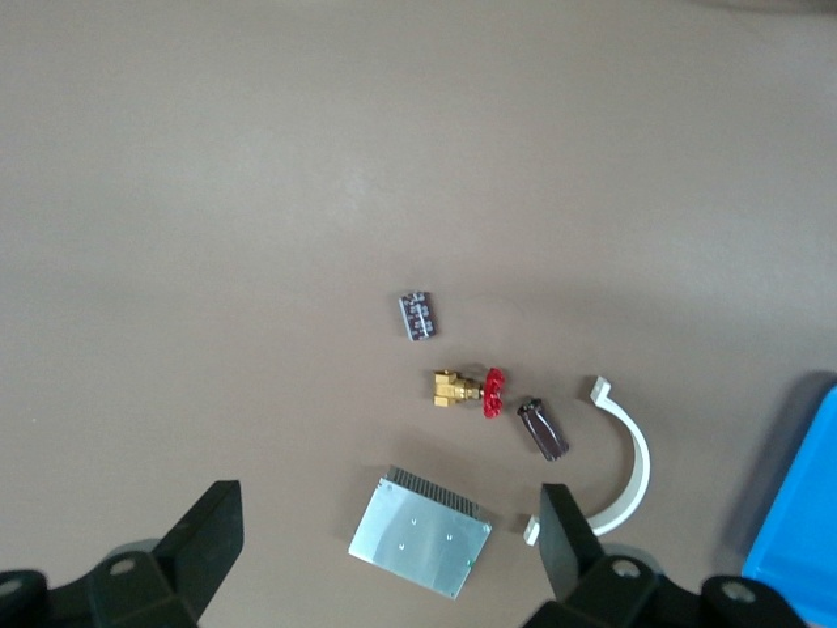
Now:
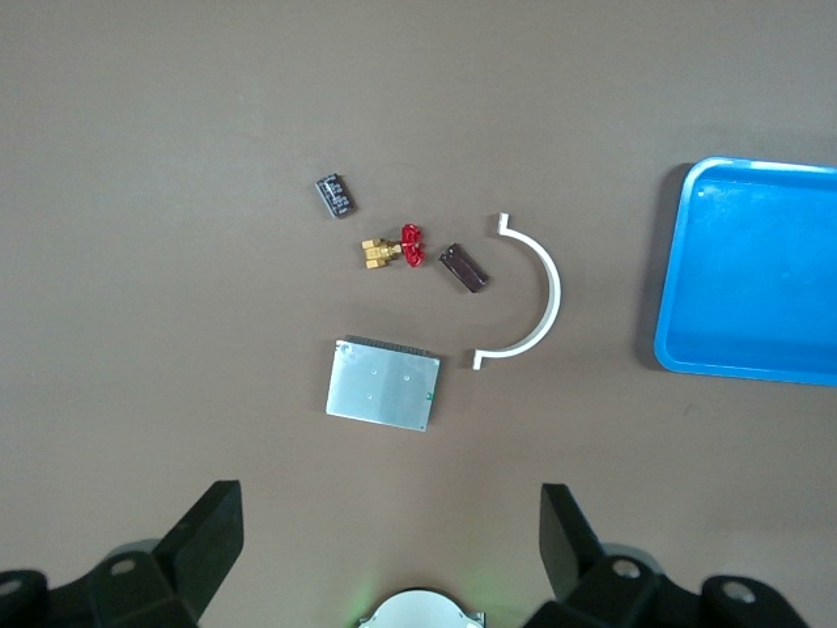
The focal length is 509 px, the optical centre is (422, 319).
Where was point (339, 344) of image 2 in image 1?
[383, 483]
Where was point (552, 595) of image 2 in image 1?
on the gripper
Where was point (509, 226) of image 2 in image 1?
[607, 397]
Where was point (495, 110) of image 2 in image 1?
[621, 263]
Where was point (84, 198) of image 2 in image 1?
[140, 249]
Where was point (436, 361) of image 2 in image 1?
[486, 527]
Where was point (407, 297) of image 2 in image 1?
[469, 442]
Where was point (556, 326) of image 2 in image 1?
[630, 513]
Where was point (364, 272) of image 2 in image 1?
[429, 404]
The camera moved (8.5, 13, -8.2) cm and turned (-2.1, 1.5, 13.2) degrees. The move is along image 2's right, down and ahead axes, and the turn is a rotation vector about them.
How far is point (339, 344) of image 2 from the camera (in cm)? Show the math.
Same point in image 1: (383, 483)
Lens distortion: small
Corrected for the turn = (383, 483) rotated by (2.1, -1.5, -13.2) degrees = (406, 469)
Disparity in y = 469 - 344 = 125 px
Pixels from centre = 469 - 319 = 150 px
Depth = (focal length × move down - pixels from centre × move ahead) / disparity = (509 × 13 - 150 × (-8.2)) / 125 = (6617 - (-1230)) / 125 = 7847 / 125 = 62.8 cm
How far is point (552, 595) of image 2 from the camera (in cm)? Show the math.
Same point in image 1: it moves with the camera, so can't triangulate
Depth by eye ≈ 73.9 cm
